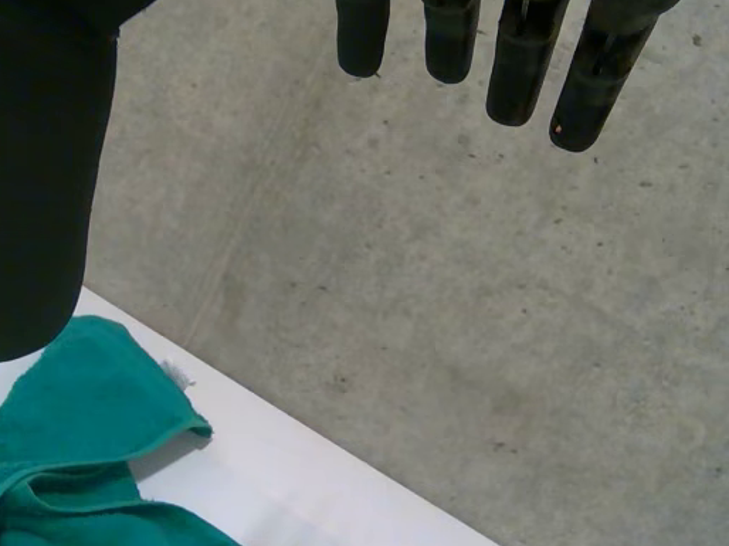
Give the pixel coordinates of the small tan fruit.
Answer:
I'd need a view that shows the small tan fruit, and this one doesn't.
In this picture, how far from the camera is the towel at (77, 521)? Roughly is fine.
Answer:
Roughly 0.35 metres from the viewpoint.
